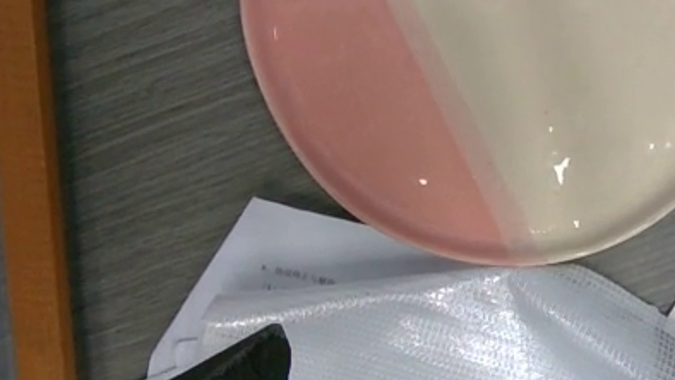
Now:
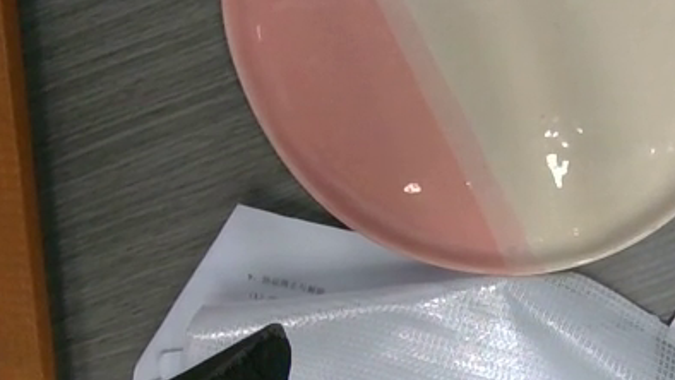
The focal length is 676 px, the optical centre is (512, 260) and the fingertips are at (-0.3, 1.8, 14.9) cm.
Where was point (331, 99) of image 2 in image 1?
[343, 97]
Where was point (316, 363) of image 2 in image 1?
[325, 352]
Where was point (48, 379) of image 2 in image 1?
[68, 367]
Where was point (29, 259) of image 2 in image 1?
[53, 250]
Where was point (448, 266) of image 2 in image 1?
[454, 257]
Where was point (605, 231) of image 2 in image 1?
[605, 224]
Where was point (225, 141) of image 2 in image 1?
[241, 137]
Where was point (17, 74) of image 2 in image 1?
[45, 72]
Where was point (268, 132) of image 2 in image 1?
[282, 128]
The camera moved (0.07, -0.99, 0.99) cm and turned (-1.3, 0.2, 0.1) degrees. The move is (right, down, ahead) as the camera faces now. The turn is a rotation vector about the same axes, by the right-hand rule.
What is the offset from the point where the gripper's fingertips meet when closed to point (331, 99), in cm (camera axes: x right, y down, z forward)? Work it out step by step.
Same point in image 1: (343, 97)
Lens distortion: small
Without the rotation = (343, 97) rotated by (1.3, -0.2, -0.1) degrees = (339, 81)
Disparity in y = 81 - 99 = -18 px
Pixels from centre = 81 - 260 = -179 px
Depth = (focal length · move down - pixels from centre · move ahead) / disparity = (676 · (-0.99) - (-179) · 0.99) / (-18) = (-669.24 - (-177.21)) / (-18) = -492.03 / (-18) = 27.3 cm
Right of the camera = (x - centre x) · depth / focal length = (331 - 512) · 27.3 / 676 = -7.3 cm
Down from the camera = (y - centre y) · depth / focal length = (99 - 260) · 27.3 / 676 = -6.5 cm
From the fingertips = (right, down, depth) - fingertips = (-7.3, -6.5, 27.3) - (-0.3, 1.8, 14.9) = (-7.0, -8.3, 12.4) cm
Would the fingertips close on that exact spot? no
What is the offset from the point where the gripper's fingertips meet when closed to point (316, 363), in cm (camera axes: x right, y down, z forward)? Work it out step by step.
Same point in image 1: (325, 352)
Lens distortion: small
Without the rotation = (325, 352) rotated by (1.3, -0.2, -0.1) degrees = (323, 337)
Disparity in y = 337 - 363 = -26 px
Pixels from centre = 337 - 260 = 77 px
Depth = (focal length · move down - pixels from centre · move ahead) / disparity = (676 · (-0.99) - 77 · 0.99) / (-26) = (-669.24 - 76.23) / (-26) = -745.47 / (-26) = 28.7 cm
Right of the camera = (x - centre x) · depth / focal length = (316 - 512) · 28.7 / 676 = -8.3 cm
Down from the camera = (y - centre y) · depth / focal length = (363 - 260) · 28.7 / 676 = 4.4 cm
From the fingertips = (right, down, depth) - fingertips = (-8.3, 4.4, 28.7) - (-0.3, 1.8, 14.9) = (-8.0, 2.6, 13.8) cm
Would the fingertips close on that exact spot? no
